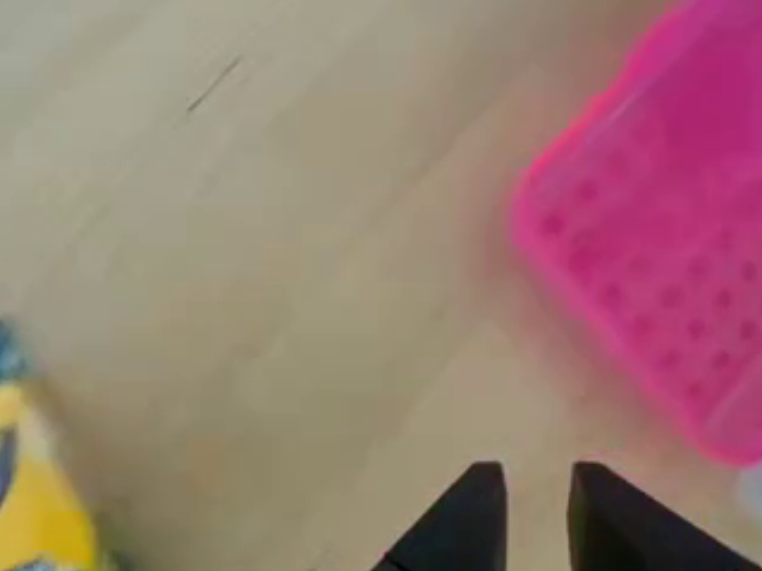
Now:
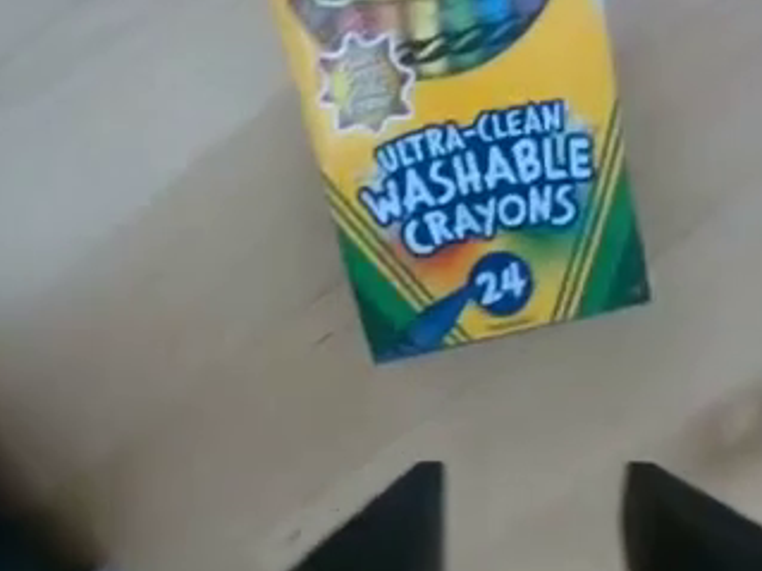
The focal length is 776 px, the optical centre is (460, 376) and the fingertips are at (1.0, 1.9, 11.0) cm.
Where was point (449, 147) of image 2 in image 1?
out of view
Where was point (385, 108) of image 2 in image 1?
out of view
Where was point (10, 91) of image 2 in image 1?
out of view
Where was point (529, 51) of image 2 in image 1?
[2, 527]
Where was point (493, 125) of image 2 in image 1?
out of view
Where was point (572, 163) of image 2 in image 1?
out of view
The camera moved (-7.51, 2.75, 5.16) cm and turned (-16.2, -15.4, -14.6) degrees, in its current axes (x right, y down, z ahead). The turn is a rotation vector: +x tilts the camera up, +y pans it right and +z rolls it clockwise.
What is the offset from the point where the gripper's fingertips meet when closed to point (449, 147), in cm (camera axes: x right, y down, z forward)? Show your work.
Match in image 1: out of view, so can't triangulate
Depth by eye ≈ 17.6 cm
Right of the camera = (x − centre x) × depth ÷ focal length = (449 − 460) × 17.6 ÷ 776 = -0.2 cm
Down from the camera = (y − centre y) × depth ÷ focal length = (147 − 376) × 17.6 ÷ 776 = -5.2 cm
Offset = (right, down, depth) − fingertips = (-0.2, -5.2, 17.6) − (1.0, 1.9, 11.0) = (-1.2, -7.1, 6.6) cm
Is that point where the fingertips would close? no
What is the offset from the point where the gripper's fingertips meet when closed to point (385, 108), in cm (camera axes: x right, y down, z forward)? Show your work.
Match in image 1: out of view, so can't triangulate
Depth by eye ≈ 17.3 cm
Right of the camera = (x − centre x) × depth ÷ focal length = (385 − 460) × 17.3 ÷ 776 = -1.7 cm
Down from the camera = (y − centre y) × depth ÷ focal length = (108 − 376) × 17.3 ÷ 776 = -6.0 cm
Offset = (right, down, depth) − fingertips = (-1.7, -6.0, 17.3) − (1.0, 1.9, 11.0) = (-2.7, -7.9, 6.3) cm
Is that point where the fingertips would close? no
